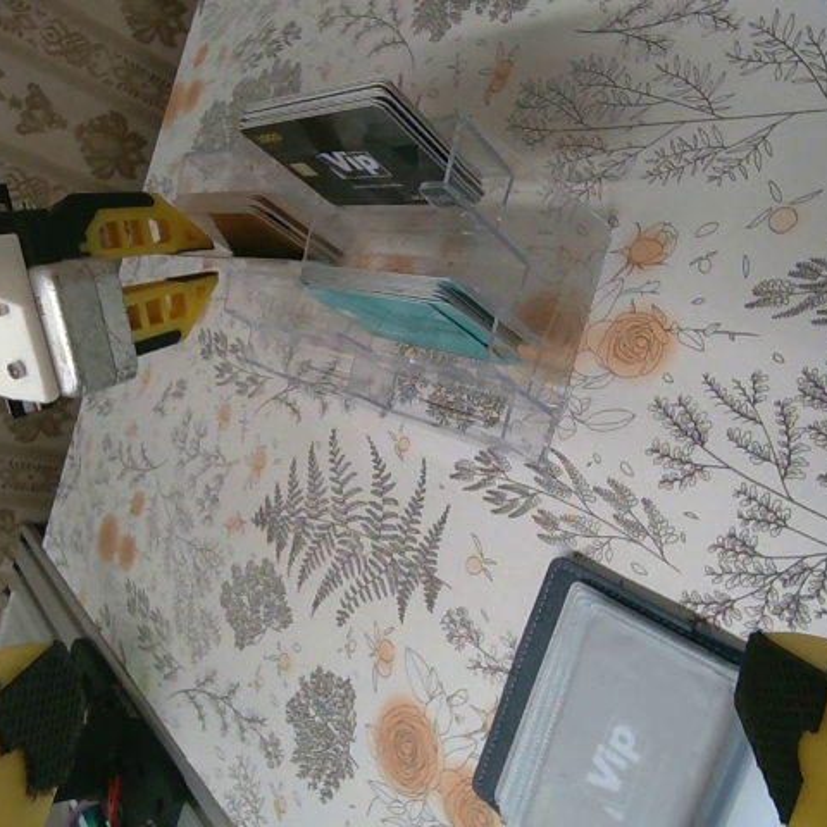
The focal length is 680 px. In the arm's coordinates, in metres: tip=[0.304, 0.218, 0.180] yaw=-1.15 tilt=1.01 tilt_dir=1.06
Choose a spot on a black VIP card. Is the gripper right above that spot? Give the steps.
Black VIP card: pixel (357, 155)
Spot straight below the gripper: (778, 637)
Error right in the picture ~ -0.076 m
Error up in the picture ~ 0.162 m
Picture right, in the arm's axes = (cos(yaw), sin(yaw)) = (cos(-1.15), sin(-1.15)) = (0.408, -0.913)
Picture up, in the arm's axes = (-sin(yaw), cos(yaw)) = (0.913, 0.408)
Move = error right * picture right + error up * picture up = -0.076 * (0.408, -0.913) + 0.162 * (0.913, 0.408) = (0.117, 0.135) m
Goal = tip + move = (0.304, 0.218) + (0.117, 0.135) = (0.421, 0.353) m
Length of the move = sqrt(0.117**2 + 0.135**2) = 0.179 m
Lined up (within 0.02 m)? 0.179 >= 0.02, so no
